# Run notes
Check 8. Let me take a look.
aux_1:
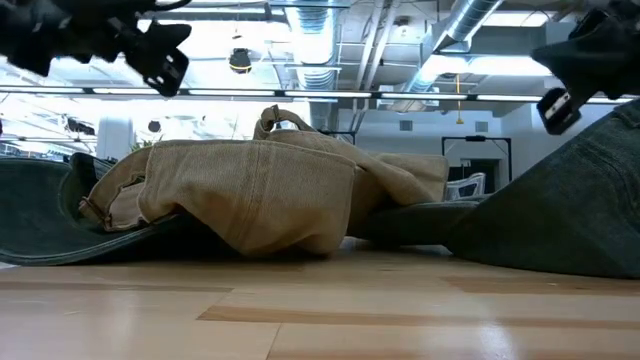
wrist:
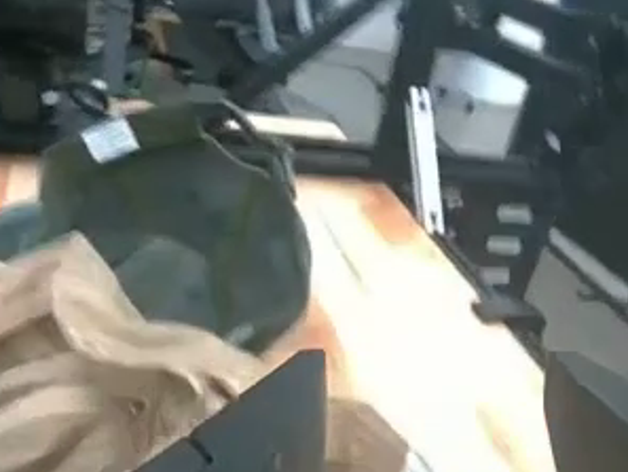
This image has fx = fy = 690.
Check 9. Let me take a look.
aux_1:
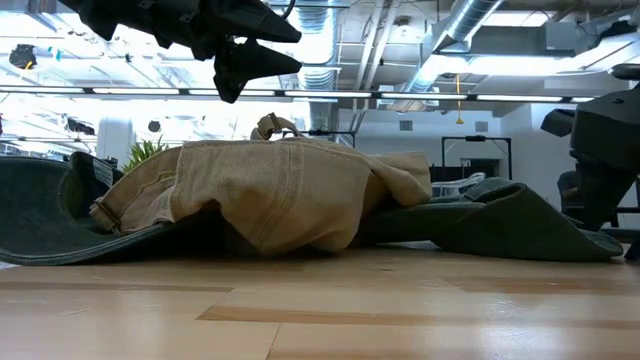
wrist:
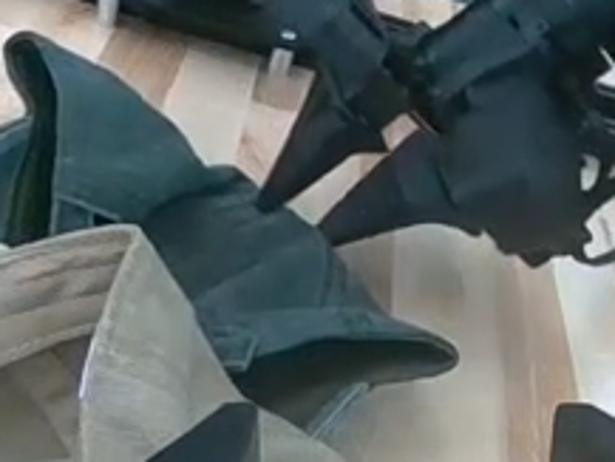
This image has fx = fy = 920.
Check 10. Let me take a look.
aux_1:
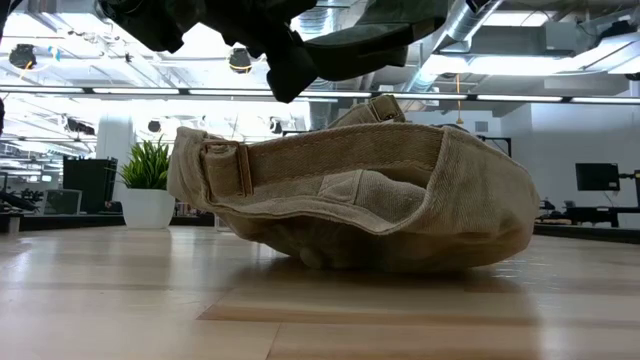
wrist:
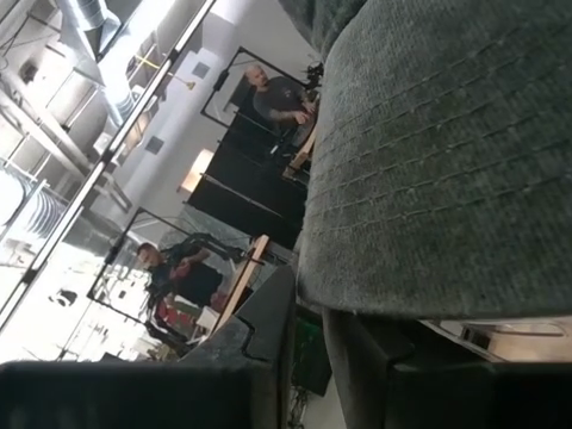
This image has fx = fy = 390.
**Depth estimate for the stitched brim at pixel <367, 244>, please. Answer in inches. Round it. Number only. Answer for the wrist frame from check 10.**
3

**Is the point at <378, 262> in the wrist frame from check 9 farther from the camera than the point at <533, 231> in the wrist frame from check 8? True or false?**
False

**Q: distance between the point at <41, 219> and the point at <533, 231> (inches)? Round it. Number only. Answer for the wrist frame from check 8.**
23

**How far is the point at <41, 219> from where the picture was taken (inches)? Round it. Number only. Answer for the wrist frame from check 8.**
17

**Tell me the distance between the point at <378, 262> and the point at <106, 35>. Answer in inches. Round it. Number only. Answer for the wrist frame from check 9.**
9

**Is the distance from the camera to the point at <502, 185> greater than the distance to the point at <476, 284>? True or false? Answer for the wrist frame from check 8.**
True

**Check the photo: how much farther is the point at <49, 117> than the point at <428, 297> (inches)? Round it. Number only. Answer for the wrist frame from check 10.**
116

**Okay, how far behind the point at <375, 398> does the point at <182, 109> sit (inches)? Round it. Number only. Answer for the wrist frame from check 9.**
5

